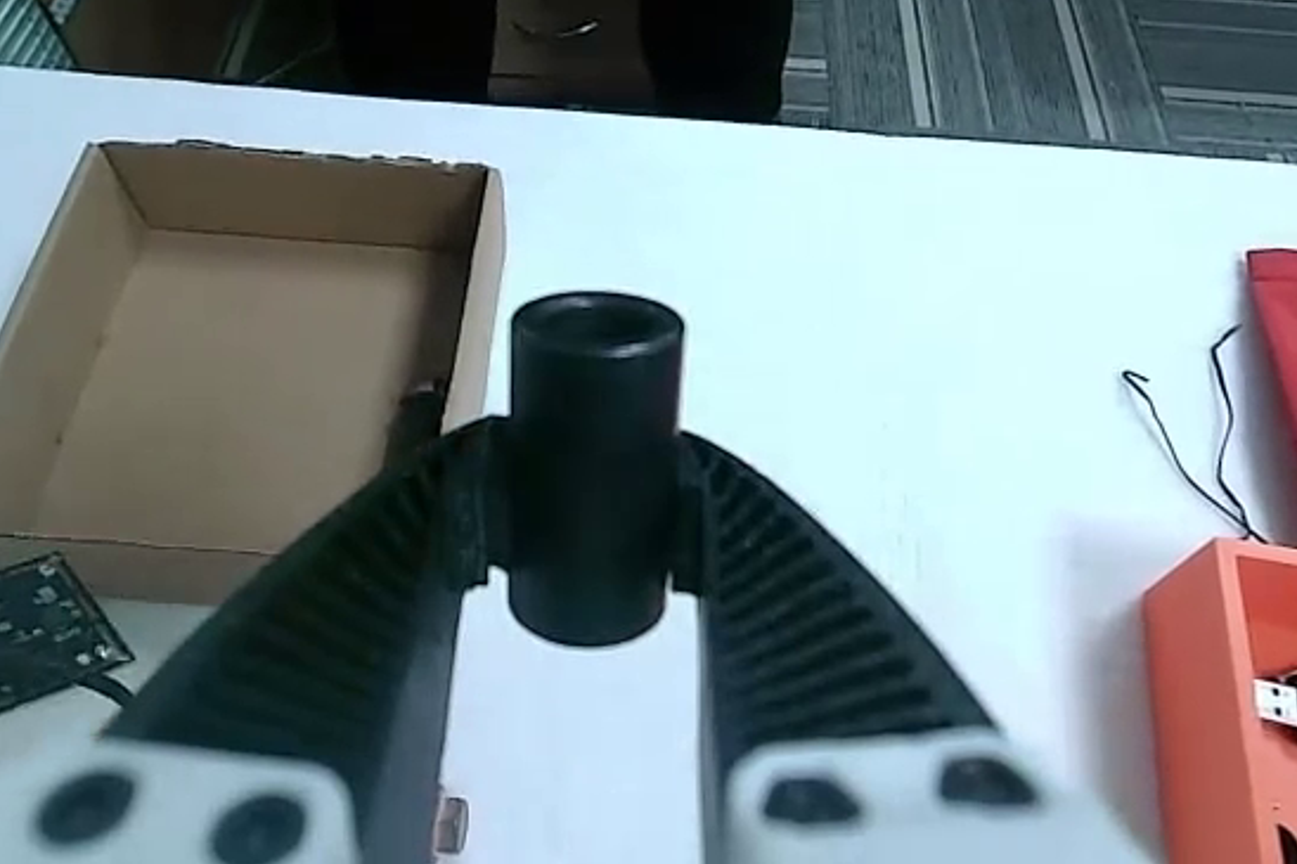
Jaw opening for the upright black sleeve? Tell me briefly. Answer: For the upright black sleeve, the width is 24 millimetres.
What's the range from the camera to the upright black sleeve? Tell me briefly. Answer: The upright black sleeve appears at a camera distance of 134 millimetres.
